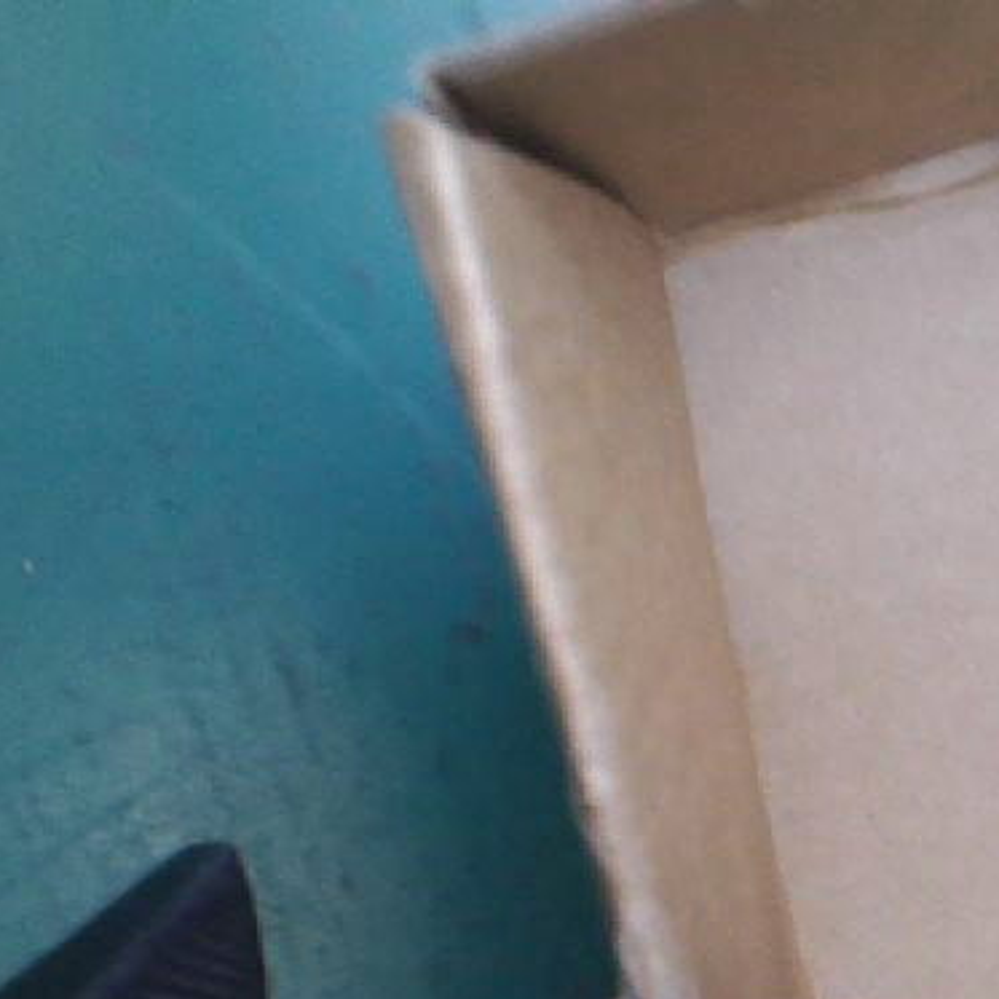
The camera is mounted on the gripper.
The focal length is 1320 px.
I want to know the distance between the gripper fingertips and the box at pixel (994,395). 9.5 centimetres
